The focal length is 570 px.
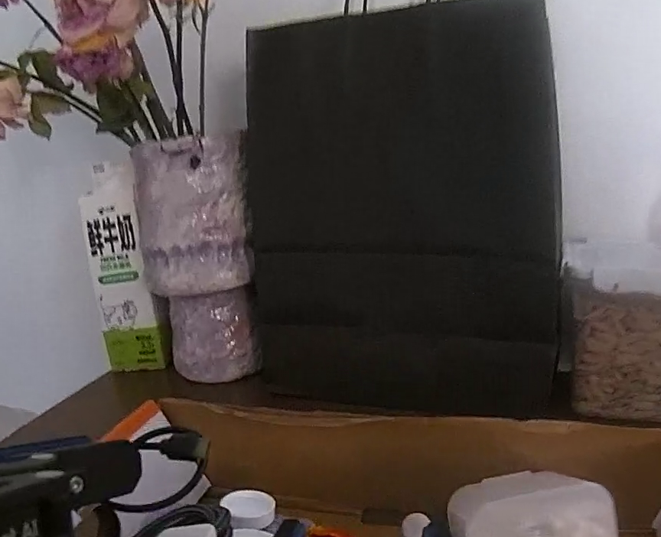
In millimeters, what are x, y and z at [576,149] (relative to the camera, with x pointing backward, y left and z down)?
(-470, -214, -115)

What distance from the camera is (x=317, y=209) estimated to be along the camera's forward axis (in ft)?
1.538

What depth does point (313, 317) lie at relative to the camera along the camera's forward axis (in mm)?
489

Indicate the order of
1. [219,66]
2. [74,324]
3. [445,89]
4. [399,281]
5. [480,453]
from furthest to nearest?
[74,324]
[219,66]
[399,281]
[445,89]
[480,453]

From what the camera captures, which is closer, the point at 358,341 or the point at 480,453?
the point at 480,453

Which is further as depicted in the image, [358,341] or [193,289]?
[193,289]

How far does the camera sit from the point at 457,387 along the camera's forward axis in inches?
17.27

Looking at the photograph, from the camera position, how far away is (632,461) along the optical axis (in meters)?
0.258

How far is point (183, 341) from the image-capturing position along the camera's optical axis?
558mm

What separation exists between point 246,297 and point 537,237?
0.282 metres

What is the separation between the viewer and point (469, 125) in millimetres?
398

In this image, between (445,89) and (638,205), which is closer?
(445,89)

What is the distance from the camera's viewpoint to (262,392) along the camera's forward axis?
20.62 inches

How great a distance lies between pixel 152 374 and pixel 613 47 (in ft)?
1.848

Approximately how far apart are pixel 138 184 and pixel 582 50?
42.3 centimetres

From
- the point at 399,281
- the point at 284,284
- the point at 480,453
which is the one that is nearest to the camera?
the point at 480,453

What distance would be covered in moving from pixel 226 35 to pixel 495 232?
35.9 centimetres

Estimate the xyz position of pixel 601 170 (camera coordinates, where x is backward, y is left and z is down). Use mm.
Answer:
(-466, -237, -98)

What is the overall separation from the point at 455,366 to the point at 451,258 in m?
0.085

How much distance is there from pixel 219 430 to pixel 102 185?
0.358 meters

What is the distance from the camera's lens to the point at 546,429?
272 mm

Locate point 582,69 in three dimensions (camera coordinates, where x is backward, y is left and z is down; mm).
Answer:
(-450, -214, -187)

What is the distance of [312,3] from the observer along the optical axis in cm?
52.8
